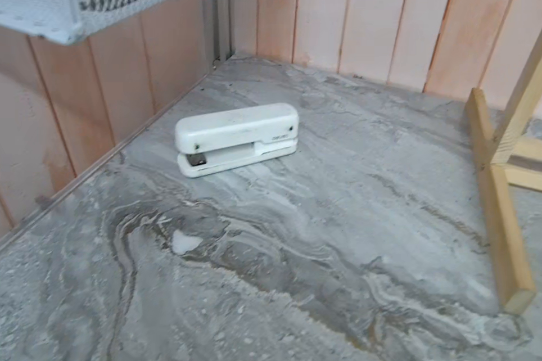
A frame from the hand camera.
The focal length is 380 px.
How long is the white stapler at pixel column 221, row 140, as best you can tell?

0.100 m

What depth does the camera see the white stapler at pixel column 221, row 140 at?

0.302 m

